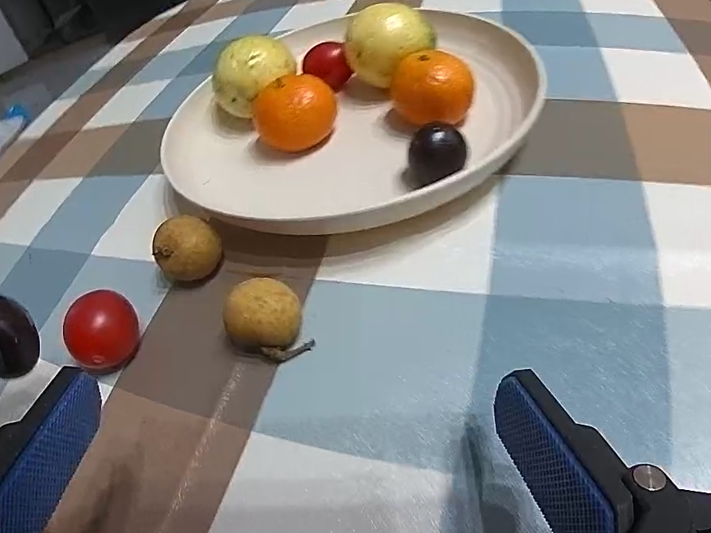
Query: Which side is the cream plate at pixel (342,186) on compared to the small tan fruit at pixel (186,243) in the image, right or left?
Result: right
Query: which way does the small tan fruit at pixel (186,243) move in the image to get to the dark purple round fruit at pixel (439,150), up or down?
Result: up
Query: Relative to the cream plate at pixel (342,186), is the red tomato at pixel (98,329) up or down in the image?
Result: down
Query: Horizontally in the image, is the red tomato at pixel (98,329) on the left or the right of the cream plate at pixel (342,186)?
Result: left
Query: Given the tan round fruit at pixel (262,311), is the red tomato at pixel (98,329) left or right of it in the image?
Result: left
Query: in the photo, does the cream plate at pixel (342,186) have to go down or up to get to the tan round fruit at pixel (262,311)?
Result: down
